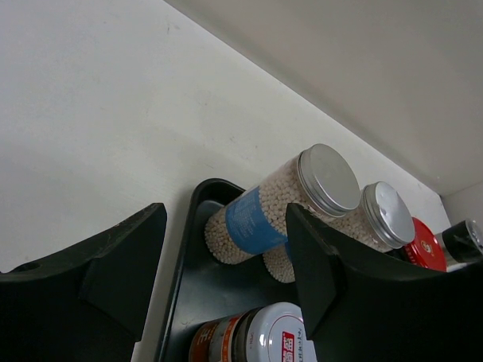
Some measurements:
- closer to the fingers: the red-lidded jar located at (423, 252) or the white-topped jar located at (380, 223)
= white-topped jar
- From the tips of the fingers, how far forward along the approach axis is the tray located at (211, 289) (cm)? Round it.
= 2
- Align with the tray located at (211, 289): left or right?
= left
